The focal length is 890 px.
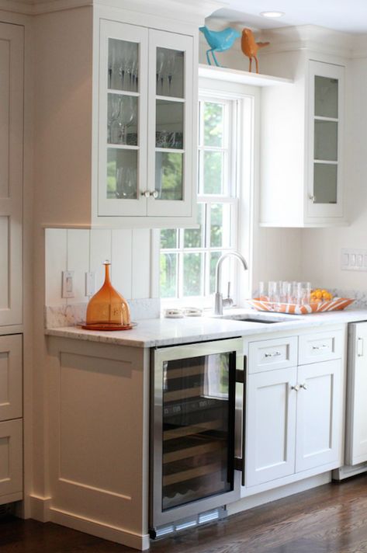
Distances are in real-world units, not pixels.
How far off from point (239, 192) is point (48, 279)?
5.15 ft

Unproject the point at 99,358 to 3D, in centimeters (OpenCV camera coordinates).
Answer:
(-36, 36, 386)

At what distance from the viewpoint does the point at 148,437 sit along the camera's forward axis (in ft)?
12.2

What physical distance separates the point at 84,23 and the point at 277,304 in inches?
75.8

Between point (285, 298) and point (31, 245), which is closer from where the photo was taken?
point (31, 245)

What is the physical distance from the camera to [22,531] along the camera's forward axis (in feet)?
12.9

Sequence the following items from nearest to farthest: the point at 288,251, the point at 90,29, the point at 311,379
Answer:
the point at 90,29 → the point at 311,379 → the point at 288,251

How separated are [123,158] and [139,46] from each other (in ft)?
1.63

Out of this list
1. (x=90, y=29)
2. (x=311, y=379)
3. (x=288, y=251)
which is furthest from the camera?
(x=288, y=251)

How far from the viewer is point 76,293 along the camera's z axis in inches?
163

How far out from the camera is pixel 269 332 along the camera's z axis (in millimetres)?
4270

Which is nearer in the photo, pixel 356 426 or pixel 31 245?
pixel 31 245

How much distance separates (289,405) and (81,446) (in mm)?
1088

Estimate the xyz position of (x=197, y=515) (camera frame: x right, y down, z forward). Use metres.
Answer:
(0.06, 1.08, 4.04)

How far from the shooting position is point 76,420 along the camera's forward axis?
13.0 ft

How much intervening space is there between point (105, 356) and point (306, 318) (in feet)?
4.22

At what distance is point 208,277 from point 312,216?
0.68m

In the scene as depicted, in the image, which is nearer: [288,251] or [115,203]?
[115,203]

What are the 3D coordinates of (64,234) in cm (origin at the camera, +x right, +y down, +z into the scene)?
(-55, -19, 408)

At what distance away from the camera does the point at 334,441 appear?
4.73 metres

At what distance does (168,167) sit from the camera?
4.09 meters

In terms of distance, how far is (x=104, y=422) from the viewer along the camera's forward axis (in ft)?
12.7

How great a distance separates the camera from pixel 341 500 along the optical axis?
451 cm
